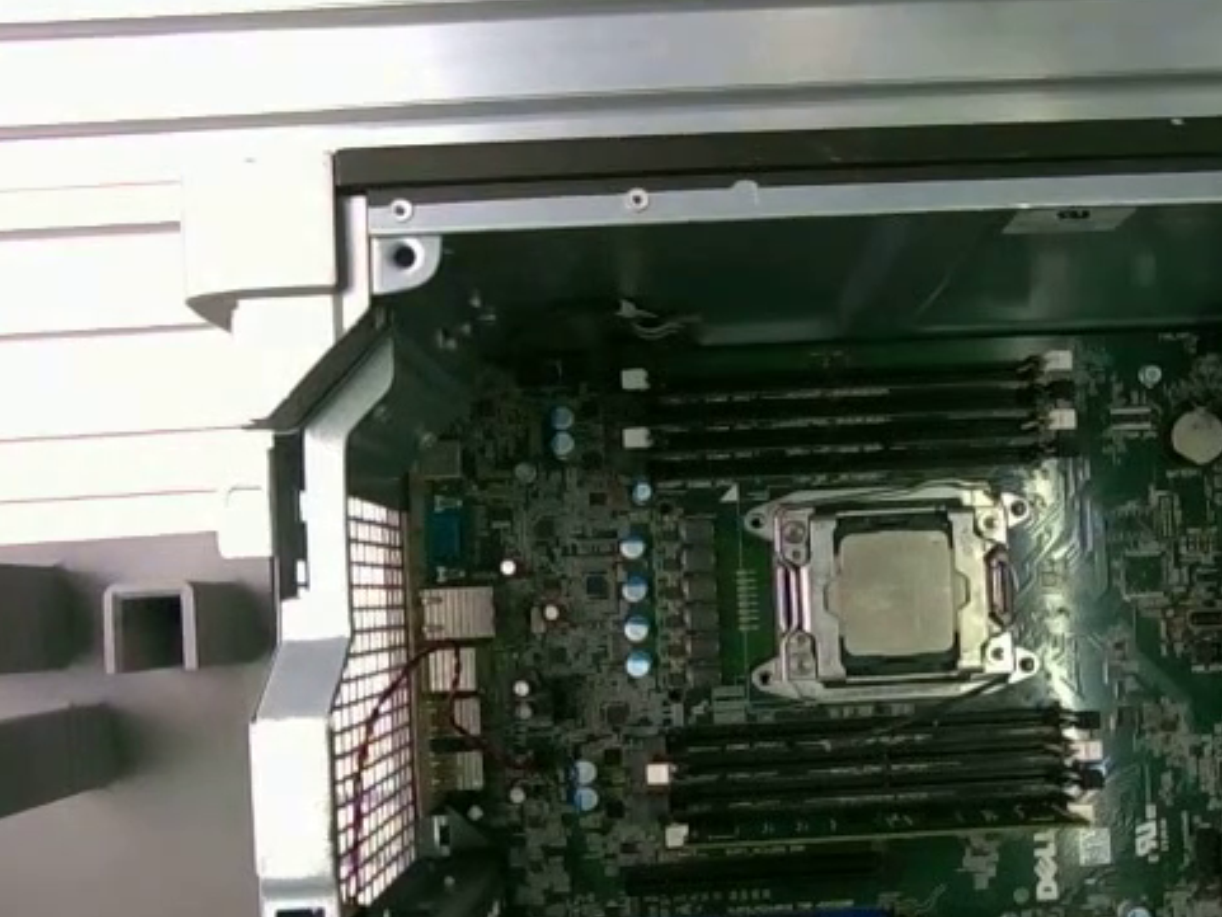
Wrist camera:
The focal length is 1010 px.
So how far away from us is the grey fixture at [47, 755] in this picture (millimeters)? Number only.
337
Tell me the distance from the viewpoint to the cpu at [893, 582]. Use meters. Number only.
0.354
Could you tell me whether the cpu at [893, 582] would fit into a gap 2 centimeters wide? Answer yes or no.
no
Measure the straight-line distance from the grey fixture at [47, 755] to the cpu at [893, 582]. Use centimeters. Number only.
29.5
